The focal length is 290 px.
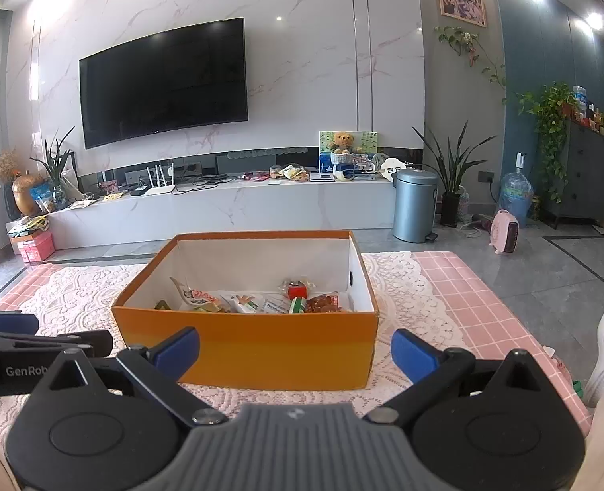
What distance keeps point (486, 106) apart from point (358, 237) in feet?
4.919

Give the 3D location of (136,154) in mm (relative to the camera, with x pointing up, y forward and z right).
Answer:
(652, 1813, -1157)

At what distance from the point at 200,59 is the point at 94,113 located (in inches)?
32.88

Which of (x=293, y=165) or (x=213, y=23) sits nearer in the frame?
(x=213, y=23)

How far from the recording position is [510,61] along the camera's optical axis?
1597 mm

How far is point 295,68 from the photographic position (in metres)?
1.668

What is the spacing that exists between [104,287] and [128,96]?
1.632 meters

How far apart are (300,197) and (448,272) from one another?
4.199ft

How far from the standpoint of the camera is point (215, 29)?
1.426 meters

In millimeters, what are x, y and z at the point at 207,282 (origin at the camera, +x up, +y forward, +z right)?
(-65, 510, -167)

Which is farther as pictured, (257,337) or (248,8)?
(248,8)

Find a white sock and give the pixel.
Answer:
(603, 349)

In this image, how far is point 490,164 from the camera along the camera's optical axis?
2.001 meters

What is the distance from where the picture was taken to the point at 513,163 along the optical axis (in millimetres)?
1970

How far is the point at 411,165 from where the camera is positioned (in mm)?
1880

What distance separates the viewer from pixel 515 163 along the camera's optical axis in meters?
1.973

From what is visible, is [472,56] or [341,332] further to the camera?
[472,56]

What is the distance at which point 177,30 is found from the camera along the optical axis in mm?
1401
